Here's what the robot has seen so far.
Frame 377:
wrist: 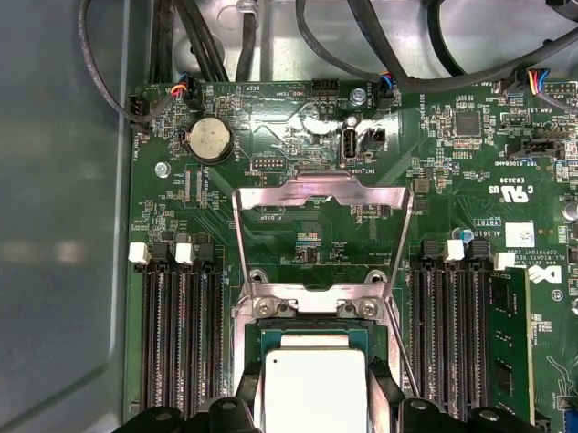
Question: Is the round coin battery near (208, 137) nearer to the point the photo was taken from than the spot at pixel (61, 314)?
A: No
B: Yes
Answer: A

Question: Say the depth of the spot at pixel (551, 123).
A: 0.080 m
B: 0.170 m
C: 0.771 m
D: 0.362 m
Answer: B

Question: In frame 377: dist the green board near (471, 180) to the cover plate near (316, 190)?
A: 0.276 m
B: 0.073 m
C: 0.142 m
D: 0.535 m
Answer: B

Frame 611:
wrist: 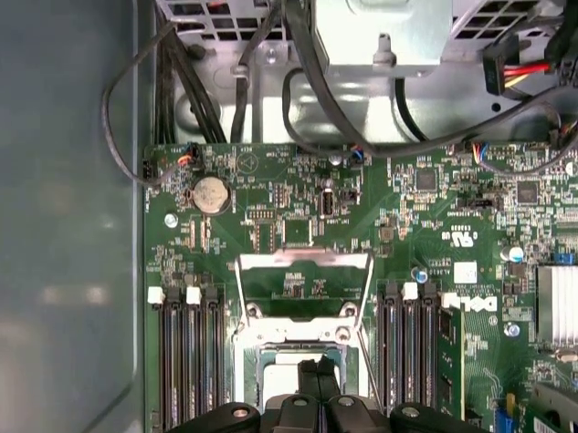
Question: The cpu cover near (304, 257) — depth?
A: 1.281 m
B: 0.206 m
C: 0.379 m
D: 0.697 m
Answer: B

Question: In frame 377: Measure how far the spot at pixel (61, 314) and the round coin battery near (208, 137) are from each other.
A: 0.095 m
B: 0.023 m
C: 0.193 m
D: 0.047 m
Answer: A

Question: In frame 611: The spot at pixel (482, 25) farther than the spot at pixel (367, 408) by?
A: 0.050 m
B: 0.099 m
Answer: B

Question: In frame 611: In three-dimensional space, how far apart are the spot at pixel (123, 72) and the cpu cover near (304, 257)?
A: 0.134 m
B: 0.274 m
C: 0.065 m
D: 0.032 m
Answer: A

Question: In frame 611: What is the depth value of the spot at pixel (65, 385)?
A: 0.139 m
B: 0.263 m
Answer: A

